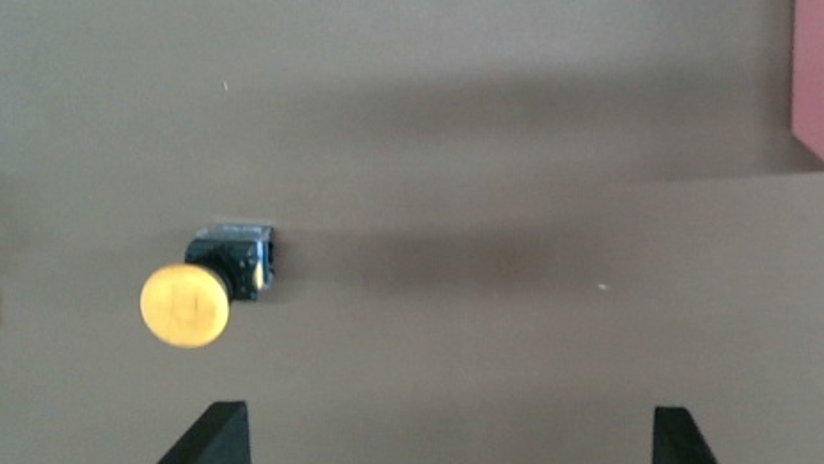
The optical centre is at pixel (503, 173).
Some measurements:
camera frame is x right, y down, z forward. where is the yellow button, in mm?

-141, 58, 303

